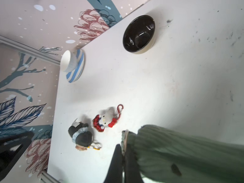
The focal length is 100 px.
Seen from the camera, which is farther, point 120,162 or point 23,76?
point 23,76

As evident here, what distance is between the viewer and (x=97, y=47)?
54.6 cm

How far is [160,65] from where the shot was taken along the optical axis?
324 millimetres

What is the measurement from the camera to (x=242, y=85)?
0.21m

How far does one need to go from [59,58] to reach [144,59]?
0.74 meters

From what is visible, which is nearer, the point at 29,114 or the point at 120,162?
the point at 120,162

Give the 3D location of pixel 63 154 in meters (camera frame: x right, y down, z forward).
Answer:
(-0.318, 0.321, 0.574)

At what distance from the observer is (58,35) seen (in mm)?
617

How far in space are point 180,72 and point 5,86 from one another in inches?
35.55

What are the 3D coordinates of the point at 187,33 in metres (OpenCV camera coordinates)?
(0.186, -0.154, 0.292)

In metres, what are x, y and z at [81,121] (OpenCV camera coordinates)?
(-0.201, 0.140, 0.523)

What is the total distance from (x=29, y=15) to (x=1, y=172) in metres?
0.61

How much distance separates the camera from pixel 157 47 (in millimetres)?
339

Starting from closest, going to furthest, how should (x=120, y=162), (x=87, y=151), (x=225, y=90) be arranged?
(x=120, y=162) < (x=225, y=90) < (x=87, y=151)

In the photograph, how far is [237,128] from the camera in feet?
0.68

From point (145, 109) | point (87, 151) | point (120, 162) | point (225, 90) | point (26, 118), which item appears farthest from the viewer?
point (26, 118)

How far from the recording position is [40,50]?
0.73 meters

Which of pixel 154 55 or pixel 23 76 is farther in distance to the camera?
pixel 23 76

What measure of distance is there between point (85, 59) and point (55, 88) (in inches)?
16.04

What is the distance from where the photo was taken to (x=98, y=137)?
43.4 cm

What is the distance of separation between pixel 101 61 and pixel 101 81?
9.8cm

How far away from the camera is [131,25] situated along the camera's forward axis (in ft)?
1.14

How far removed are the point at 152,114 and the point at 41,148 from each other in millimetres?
803
